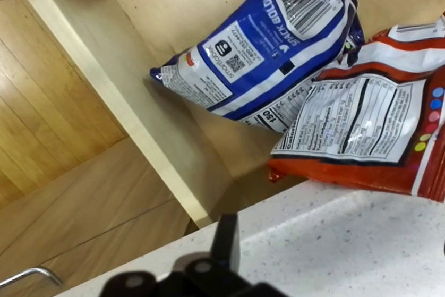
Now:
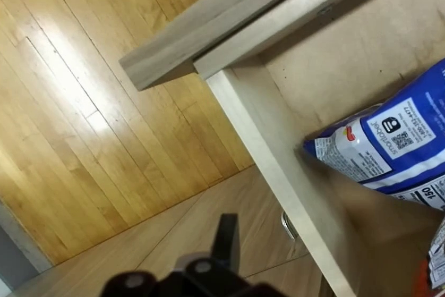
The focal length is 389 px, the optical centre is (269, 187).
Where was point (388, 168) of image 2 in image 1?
[229, 92]
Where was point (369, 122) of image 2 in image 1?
[204, 46]
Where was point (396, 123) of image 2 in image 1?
[227, 46]
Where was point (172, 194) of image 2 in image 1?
[71, 157]
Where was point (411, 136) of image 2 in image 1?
[242, 59]
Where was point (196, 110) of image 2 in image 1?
hidden
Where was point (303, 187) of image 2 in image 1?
[151, 115]
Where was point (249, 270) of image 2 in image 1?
[134, 217]
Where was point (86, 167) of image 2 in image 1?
out of view
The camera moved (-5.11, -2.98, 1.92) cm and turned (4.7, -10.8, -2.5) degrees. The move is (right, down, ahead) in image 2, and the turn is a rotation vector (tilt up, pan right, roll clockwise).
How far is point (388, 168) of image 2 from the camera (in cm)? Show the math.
Match in image 1: (229, 92)
Lens distortion: small
Without the rotation = (229, 92) rotated by (-4.7, 10.8, 2.5) degrees = (306, 125)
Parallax in x = 306 - 388 = -82 px
Pixels from centre = 306 - 269 = 37 px
Depth = (focal length * move right - pixels from centre * move ahead) / parallax = (389 * (-5.11) - 37 * 1.92) / (-82) = (-1987.79 - 71.04) / (-82) = -2058.83 / (-82) = 25.1 cm
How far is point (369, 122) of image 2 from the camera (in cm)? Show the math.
Match in image 1: (204, 46)
Lens distortion: small
Without the rotation = (204, 46) rotated by (-4.7, 10.8, 2.5) degrees = (284, 82)
Parallax in x = 284 - 369 = -85 px
Pixels from centre = 284 - 269 = 15 px
Depth = (focal length * move right - pixels from centre * move ahead) / parallax = (389 * (-5.11) - 15 * 1.92) / (-85) = (-1987.79 - 28.8) / (-85) = -2016.59 / (-85) = 23.7 cm
